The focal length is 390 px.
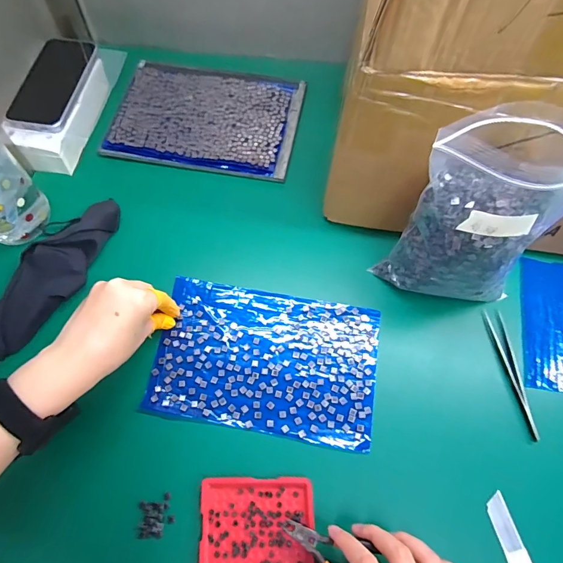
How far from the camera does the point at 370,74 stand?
0.328 metres

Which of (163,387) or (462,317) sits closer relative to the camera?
(163,387)

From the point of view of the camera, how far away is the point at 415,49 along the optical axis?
0.310 m

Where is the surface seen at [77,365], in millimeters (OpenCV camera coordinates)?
(-170, 69, 299)

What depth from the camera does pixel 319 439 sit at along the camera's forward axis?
36.7 cm

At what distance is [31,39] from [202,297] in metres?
0.470

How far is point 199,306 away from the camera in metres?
0.427

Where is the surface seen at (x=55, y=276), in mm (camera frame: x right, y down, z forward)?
(-258, -5, 419)

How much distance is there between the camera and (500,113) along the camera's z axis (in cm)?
34.9

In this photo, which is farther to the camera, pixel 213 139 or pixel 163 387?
pixel 213 139

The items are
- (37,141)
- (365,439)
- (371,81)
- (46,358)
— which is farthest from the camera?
(37,141)

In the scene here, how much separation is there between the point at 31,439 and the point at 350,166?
0.385 m

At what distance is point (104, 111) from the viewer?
0.550 meters

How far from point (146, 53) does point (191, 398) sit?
537 millimetres

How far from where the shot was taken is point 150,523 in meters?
0.320

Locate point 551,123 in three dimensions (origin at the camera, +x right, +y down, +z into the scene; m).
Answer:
(0.210, -0.122, 0.348)

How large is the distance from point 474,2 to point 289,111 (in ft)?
1.003

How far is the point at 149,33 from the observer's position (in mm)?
634

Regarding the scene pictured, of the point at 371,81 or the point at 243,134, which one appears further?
the point at 243,134

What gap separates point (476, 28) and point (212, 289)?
1.005 feet

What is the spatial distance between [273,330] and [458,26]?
0.286m

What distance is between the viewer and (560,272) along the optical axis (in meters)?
0.473

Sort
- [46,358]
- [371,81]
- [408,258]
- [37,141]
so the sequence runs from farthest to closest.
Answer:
[37,141]
[408,258]
[371,81]
[46,358]
